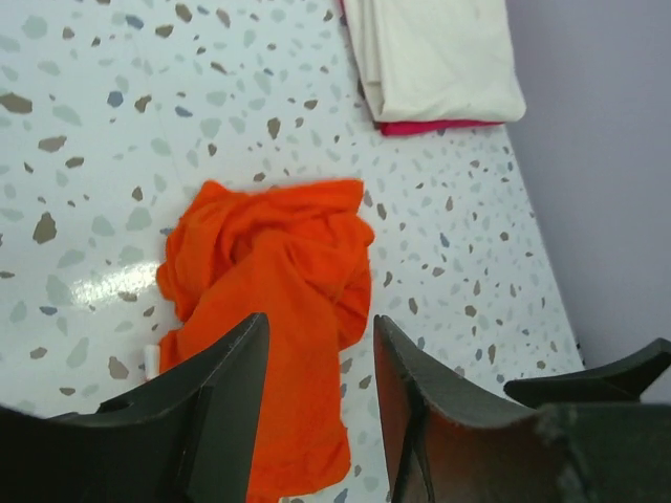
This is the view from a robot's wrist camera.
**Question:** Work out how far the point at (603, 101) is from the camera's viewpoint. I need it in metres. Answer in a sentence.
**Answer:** Relative to the camera, the point at (603, 101) sits at a depth of 0.575 m.

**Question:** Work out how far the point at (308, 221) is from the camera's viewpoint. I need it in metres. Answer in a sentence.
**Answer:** Relative to the camera, the point at (308, 221) sits at a depth of 0.372 m.

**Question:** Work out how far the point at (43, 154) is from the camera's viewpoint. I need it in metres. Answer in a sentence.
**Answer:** Relative to the camera, the point at (43, 154) sits at a depth of 0.323 m.

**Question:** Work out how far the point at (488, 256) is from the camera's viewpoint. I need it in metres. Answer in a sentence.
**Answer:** Relative to the camera, the point at (488, 256) sits at a depth of 0.574 m.

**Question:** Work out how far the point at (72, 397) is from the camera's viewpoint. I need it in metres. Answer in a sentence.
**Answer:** Relative to the camera, the point at (72, 397) sits at a depth of 0.308 m.

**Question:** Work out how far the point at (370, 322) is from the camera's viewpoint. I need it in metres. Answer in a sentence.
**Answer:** Relative to the camera, the point at (370, 322) sits at a depth of 0.456 m.

